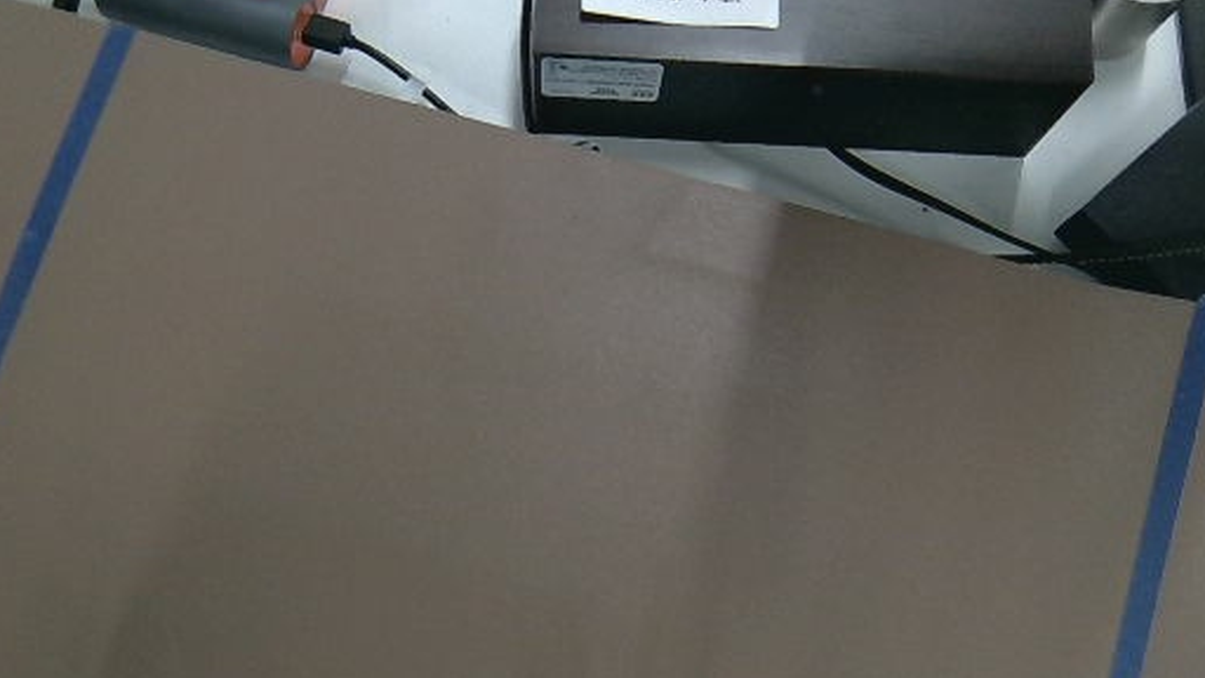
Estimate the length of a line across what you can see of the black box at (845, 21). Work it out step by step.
Physical size: about 22.4 cm
Edges: (535, 7), (1087, 33)
Size in the image = sqrt((1087 - 535)^2 + (33 - 7)^2) = 553 px
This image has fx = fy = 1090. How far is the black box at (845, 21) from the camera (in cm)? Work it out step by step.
Distance from the camera = focal length * physical size / size in the image = 1090 * 22.4 / 553 = 44.2 cm
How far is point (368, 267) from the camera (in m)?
0.380
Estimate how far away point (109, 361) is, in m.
0.372
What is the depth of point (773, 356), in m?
0.377
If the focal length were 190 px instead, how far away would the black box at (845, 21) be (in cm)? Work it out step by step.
Distance from the camera = focal length * physical size / size in the image = 190 * 22.4 / 553 = 7.7 cm
